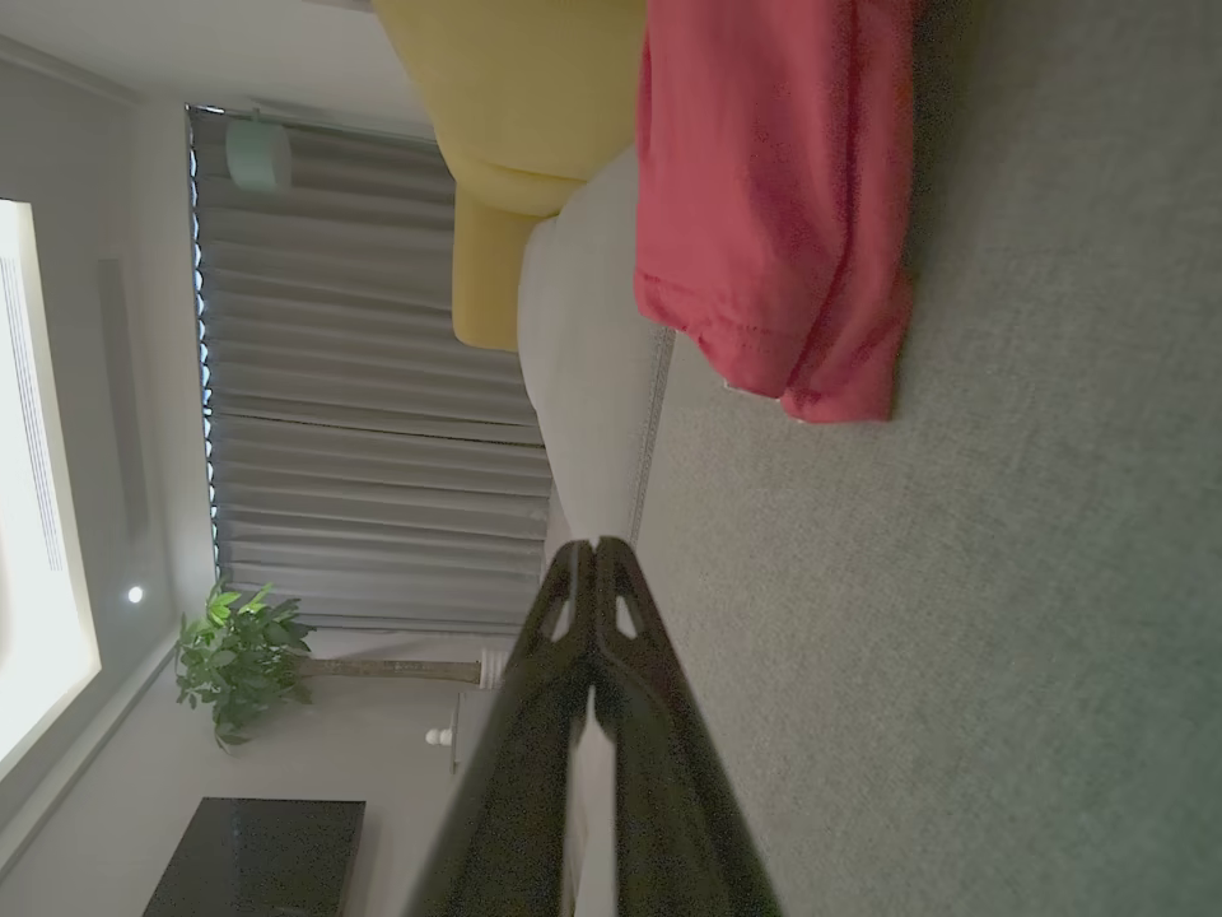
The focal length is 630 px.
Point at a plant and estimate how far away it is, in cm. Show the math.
Position in the image: (238, 653)
Edges: (239, 743), (247, 600)
Span in pixels = √((247 - 239)² + (743 - 600)²) = 143 px
Physical span ≈ 74.8 cm
Distance from the camera = focal length × physical span / span in pixels = 630 × 74.8 / 143 = 329.5 cm
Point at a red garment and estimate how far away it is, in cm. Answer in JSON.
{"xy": [775, 119], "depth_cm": 16.1}
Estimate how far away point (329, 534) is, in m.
3.96
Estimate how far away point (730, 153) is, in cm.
17.1
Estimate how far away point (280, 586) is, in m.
4.05
